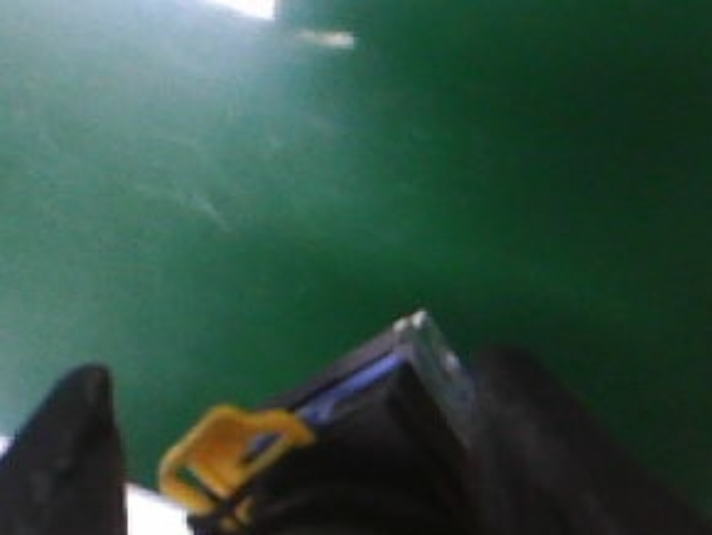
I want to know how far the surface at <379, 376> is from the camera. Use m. That's 0.137 meters.
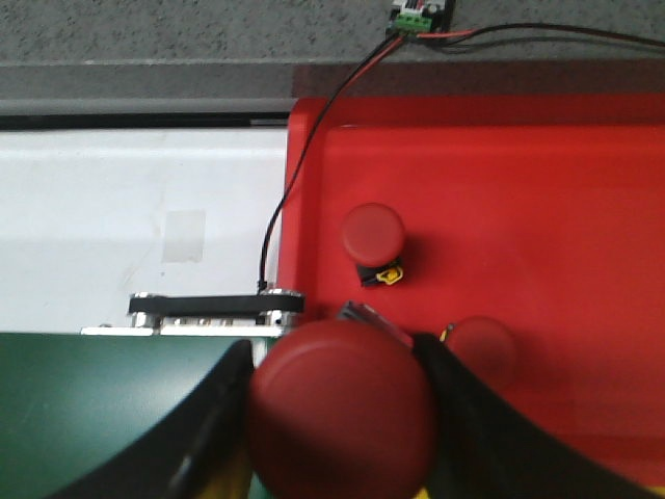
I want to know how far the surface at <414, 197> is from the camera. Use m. That's 0.373 meters.
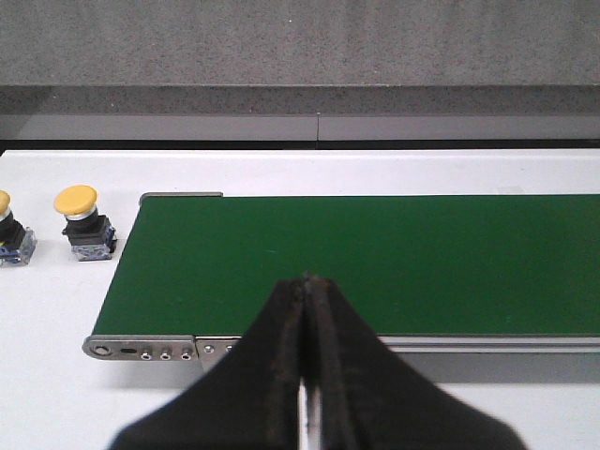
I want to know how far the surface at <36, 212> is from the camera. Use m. That's 0.526 meters.
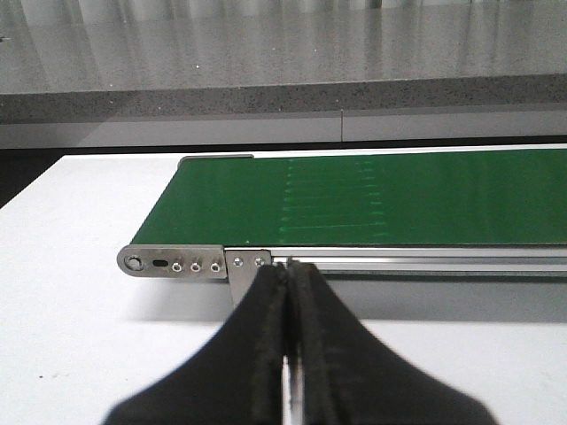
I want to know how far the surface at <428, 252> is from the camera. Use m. That's 0.304 meters.
